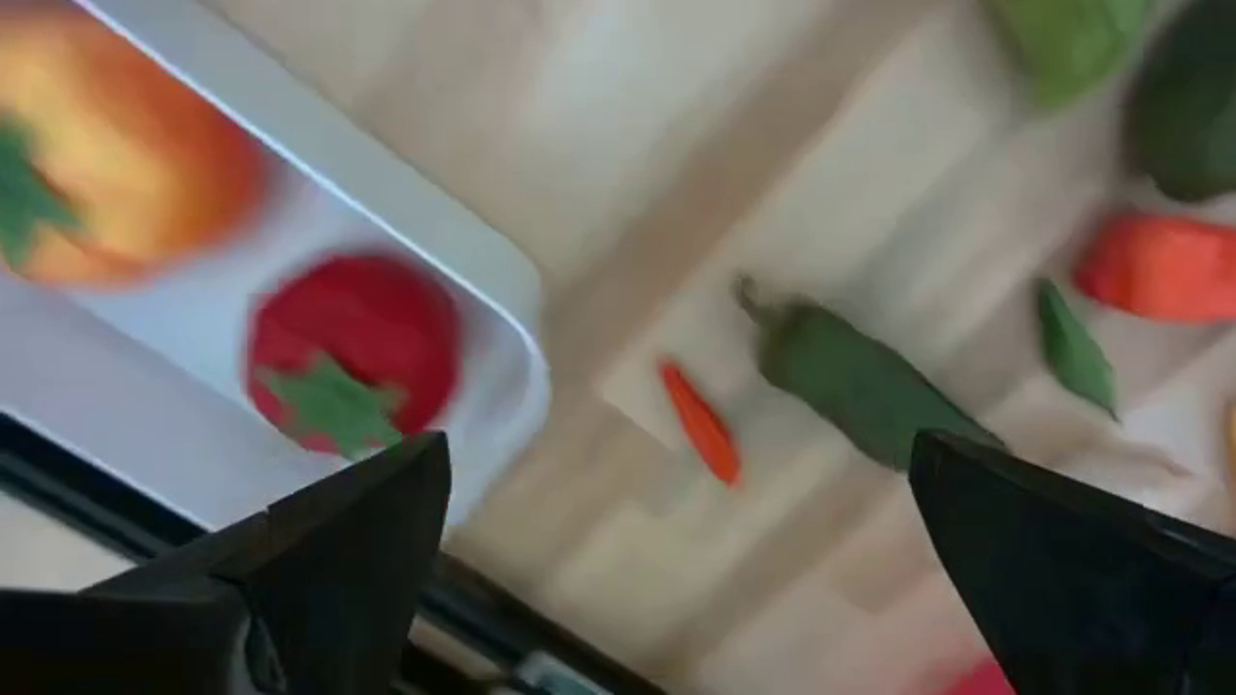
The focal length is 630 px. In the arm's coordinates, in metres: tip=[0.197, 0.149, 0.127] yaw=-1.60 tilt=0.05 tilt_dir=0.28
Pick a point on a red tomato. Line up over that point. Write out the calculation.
Red tomato: at (352, 356)
Spot straight below the gripper: (657, 296)
Error right in the picture ≈ -0.091 m
Error up in the picture ≈ -0.004 m
Picture right, in the arm's axes = (cos(yaw), sin(yaw)) = (cos(-1.60), sin(-1.60)) = (-0.029, -1.000)
Picture up, in the arm's axes = (-sin(yaw), cos(yaw)) = (1.000, -0.029)
Move = error right × picture right + error up × picture up = -0.091 × (-0.029, -1.000) + (-0.004) × (1.000, -0.029) = (-0.001, 0.091) m
Target = tip + move = (0.197, 0.149) + (-0.001, 0.091) = (0.196, 0.240) m
Length of the move = √((-0.001)² + 0.091²) = 0.091 m
Lined up before moving (within 0.02 m)? 0.091 ≥ 0.02, so no
